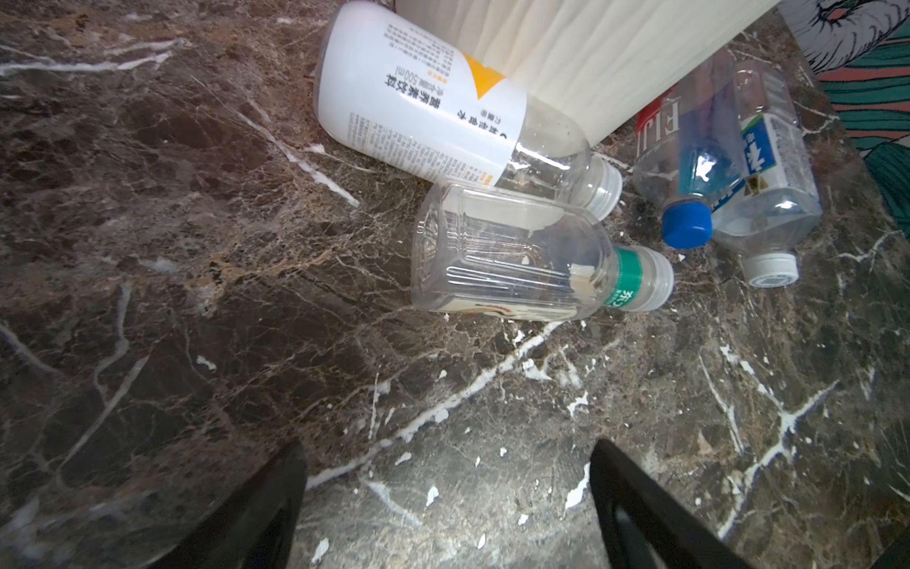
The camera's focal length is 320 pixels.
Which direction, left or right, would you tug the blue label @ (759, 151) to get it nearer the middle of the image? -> left
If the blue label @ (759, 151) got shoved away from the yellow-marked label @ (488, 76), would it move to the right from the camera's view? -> yes
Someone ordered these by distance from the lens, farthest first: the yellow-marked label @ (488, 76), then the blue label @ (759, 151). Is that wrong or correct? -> wrong
